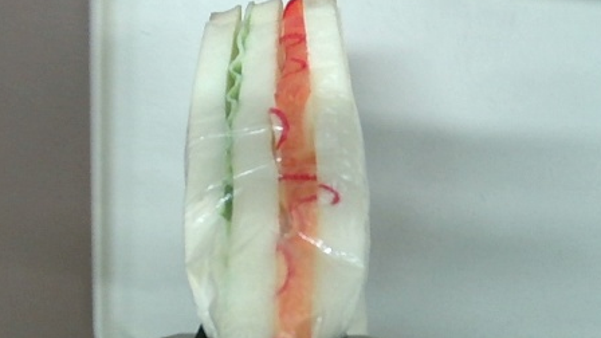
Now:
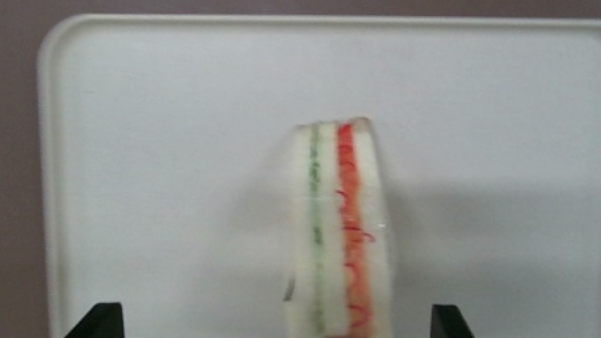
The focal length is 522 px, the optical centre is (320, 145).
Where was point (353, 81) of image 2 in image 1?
[443, 43]
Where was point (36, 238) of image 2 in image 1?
[81, 187]
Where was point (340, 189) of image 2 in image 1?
moved
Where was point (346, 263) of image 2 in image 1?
moved
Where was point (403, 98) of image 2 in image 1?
[496, 67]
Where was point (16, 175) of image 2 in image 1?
[61, 118]
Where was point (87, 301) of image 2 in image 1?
[133, 257]
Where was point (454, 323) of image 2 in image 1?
on the gripper
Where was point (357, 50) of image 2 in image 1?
[452, 8]
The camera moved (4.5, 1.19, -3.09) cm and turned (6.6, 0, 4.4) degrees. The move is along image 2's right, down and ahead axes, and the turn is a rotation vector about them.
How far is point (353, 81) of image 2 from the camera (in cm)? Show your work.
Same point in image 1: (443, 43)
Lens distortion: small
With the camera's turn undone = (443, 43) rotated by (-6.6, 0, -4.4) degrees = (435, 95)
Shift in x = 435 - 353 = 82 px
Pixels from centre = 435 - 320 = 115 px
Depth = (focal length · move right - pixels from centre · move ahead) / shift = (522 · 4.5 - 115 · (-3.09)) / 82 = (2349 - (-355.35)) / 82 = 2704.35 / 82 = 33.0 cm
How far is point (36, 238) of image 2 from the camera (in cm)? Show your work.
Same point in image 1: (81, 187)
Lens distortion: small
With the camera's turn undone = (81, 187) rotated by (-6.6, 0, -4.4) degrees = (83, 267)
Shift in x = 83 - 36 = 47 px
Pixels from centre = 83 - 320 = -237 px
Depth = (focal length · move right - pixels from centre · move ahead) / shift = (522 · 4.5 - (-237) · (-3.09)) / 47 = (2349 - 732.33) / 47 = 1616.67 / 47 = 34.4 cm
